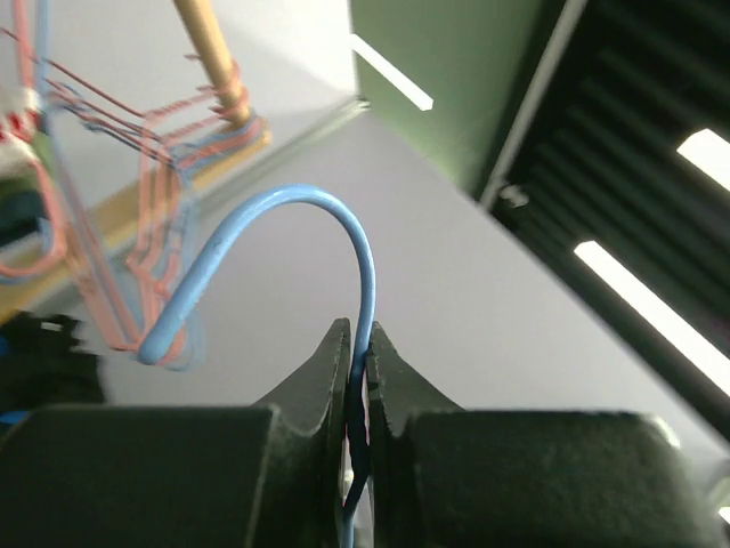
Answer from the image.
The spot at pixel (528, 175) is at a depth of 12.2 feet.
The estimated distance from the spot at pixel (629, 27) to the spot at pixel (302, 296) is 9.8 feet.
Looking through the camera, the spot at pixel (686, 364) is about 9.8 feet away.
